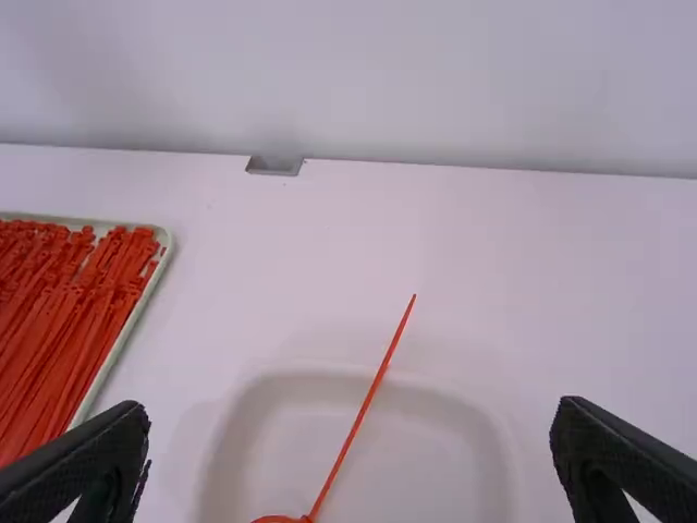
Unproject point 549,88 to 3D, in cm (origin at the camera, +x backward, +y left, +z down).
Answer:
(-39.7, -18.7, -16.7)

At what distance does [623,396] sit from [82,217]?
0.522 meters

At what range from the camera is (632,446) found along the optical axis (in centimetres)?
6.9

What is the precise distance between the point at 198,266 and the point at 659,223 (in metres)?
0.435

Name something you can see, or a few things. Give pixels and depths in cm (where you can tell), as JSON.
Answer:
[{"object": "bowl", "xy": [456, 435], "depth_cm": 28.8}, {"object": "tie", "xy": [364, 409]}]

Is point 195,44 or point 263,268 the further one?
point 195,44

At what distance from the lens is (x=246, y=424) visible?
29.5 centimetres

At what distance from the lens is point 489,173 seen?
453mm

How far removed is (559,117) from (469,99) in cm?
8.9

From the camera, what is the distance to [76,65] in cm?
48.0

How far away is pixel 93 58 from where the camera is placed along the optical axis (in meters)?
0.468

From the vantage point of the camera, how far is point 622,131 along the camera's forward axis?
1.361 ft

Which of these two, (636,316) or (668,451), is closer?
(668,451)

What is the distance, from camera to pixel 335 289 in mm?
381

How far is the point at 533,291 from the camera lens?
36.1 centimetres

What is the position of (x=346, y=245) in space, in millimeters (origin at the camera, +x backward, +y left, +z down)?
(-410, 3, -20)

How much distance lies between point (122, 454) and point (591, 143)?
0.482 m

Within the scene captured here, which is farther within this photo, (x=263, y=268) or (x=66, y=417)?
(x=263, y=268)
